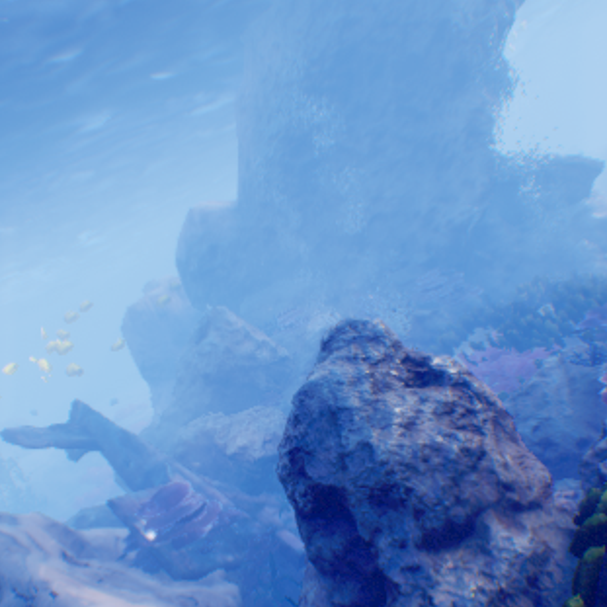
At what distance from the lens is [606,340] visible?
10601 millimetres

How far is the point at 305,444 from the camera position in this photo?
17.7 feet

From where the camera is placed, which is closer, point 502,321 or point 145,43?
point 502,321

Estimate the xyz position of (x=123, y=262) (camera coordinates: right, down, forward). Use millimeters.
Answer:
(-23149, -4736, 80379)

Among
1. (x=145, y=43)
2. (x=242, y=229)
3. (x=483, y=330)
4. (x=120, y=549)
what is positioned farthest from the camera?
(x=242, y=229)

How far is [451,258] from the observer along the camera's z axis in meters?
20.6

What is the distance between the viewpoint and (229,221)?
75.9 ft

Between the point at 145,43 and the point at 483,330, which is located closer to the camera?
the point at 483,330

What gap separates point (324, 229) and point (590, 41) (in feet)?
246

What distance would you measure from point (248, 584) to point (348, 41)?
1634 cm

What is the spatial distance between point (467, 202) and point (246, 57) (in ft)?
29.5

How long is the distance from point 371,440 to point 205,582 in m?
7.23

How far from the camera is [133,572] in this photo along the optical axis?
32.9 ft

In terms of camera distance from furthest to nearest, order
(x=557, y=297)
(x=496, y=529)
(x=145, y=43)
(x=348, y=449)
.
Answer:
(x=145, y=43)
(x=557, y=297)
(x=348, y=449)
(x=496, y=529)

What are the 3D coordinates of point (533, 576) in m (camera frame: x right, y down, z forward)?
(1.68, 2.01, 4.41)

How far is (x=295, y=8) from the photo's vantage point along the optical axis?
2081 cm

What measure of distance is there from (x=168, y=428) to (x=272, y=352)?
399cm

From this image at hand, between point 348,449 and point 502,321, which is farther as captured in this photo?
point 502,321

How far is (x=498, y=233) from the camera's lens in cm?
2128

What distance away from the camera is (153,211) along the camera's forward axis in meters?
51.1

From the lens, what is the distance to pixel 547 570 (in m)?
4.46

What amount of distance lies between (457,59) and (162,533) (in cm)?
1584

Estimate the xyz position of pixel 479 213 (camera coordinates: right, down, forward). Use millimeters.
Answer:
(5395, -2607, 20362)
